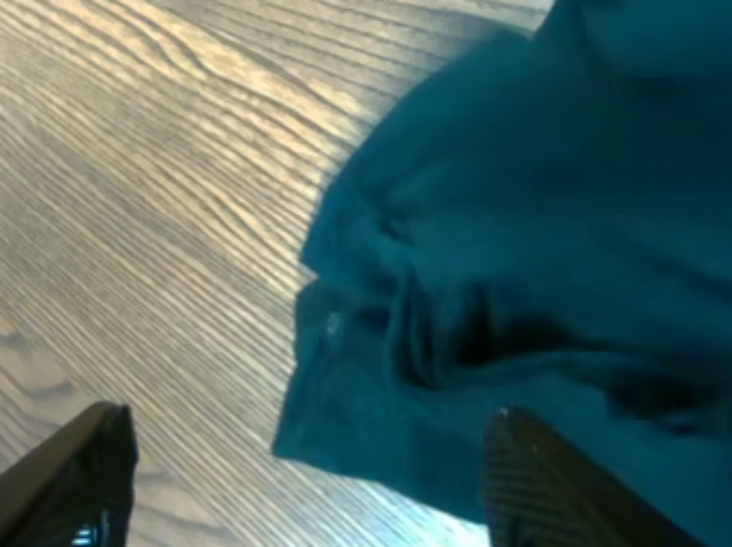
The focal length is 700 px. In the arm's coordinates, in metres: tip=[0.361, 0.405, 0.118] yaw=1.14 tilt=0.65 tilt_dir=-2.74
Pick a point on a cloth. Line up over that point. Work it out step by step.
Cloth: pixel (651, 234)
Spot straight below the gripper: (502, 313)
Error right in the picture ≈ 0.036 m
Error up in the picture ≈ 0.022 m
Picture right, in the arm's axes = (cos(yaw), sin(yaw)) = (cos(1.14), sin(1.14)) = (0.418, 0.909)
Picture up, in the arm's axes = (-sin(yaw), cos(yaw)) = (-0.909, 0.418)
Move = error right × picture right + error up × picture up = 0.036 × (0.418, 0.909) + 0.022 × (-0.909, 0.418) = (-0.005, 0.042) m
New position = tip + move = (0.361, 0.405) + (-0.005, 0.042) = (0.356, 0.447) m
Distance to move = √((-0.005)² + 0.042²) = 0.042 m
Lined up before the move (within 0.02 m)? 0.042 ≥ 0.02, so no
